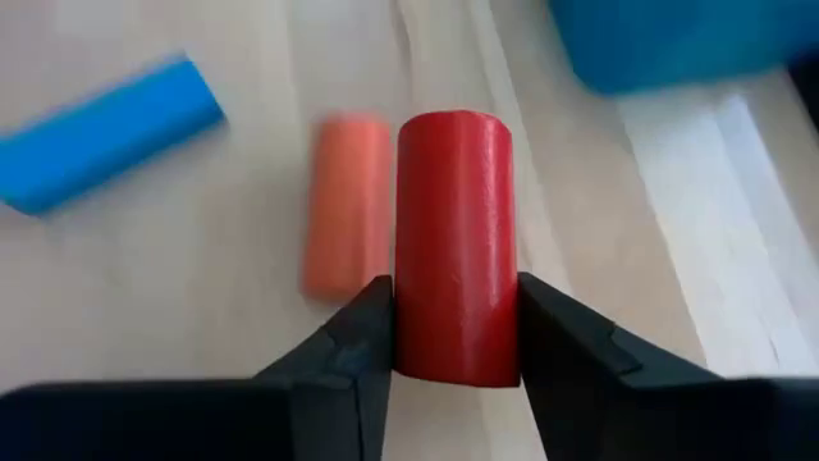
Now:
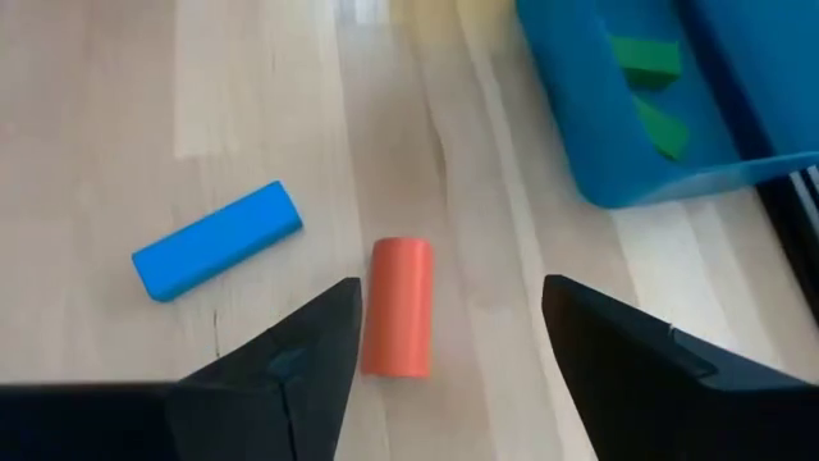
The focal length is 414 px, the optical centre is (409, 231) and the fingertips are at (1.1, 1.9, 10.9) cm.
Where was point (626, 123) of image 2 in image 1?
out of view
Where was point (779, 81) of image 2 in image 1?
out of view
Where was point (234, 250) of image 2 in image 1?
[128, 144]
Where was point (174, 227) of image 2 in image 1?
[44, 113]
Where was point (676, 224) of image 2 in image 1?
[696, 117]
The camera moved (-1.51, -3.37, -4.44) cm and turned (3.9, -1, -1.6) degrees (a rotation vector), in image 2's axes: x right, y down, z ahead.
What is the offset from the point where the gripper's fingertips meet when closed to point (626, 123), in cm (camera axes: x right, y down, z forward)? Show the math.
Match in image 1: out of view, so can't triangulate
Depth by eye ≈ 18.5 cm
Right of the camera = (x − centre x) × depth / focal length = (626 − 409) × 18.5 / 414 = 9.7 cm
Down from the camera = (y − centre y) × depth / focal length = (123 − 231) × 18.5 / 414 = -4.8 cm
From the fingertips = (right, down, depth) − fingertips = (9.7, -4.8, 18.5) − (1.1, 1.9, 10.9) = (8.6, -6.7, 7.6) cm
Between the fingers? no
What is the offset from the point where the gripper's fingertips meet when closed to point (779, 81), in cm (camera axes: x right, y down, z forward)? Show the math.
Match in image 1: out of view, so can't triangulate
Depth by eye ≈ 22.9 cm
Right of the camera ≈ 20.7 cm
Down from the camera ≈ -8.4 cm
From the fingertips = (right, down, depth) − fingertips = (20.7, -8.4, 22.9) − (1.1, 1.9, 10.9) = (19.6, -10.3, 12.0) cm
Between the fingers? no
